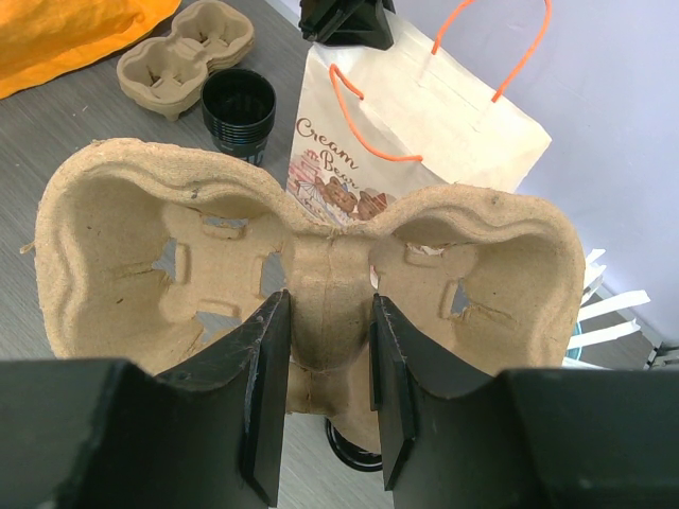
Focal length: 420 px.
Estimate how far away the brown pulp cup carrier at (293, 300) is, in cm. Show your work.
True span: about 20.4 cm
Opposite edges: (35, 264), (568, 339)
Span in the image = sqrt((568 - 35)^2 + (339 - 264)^2) = 538 px
Distance = focal length * true span / span in the image = 420 * 20.4 / 538 = 15.9 cm
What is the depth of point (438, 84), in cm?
39.5
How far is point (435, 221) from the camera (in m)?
0.149
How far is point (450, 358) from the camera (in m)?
0.086
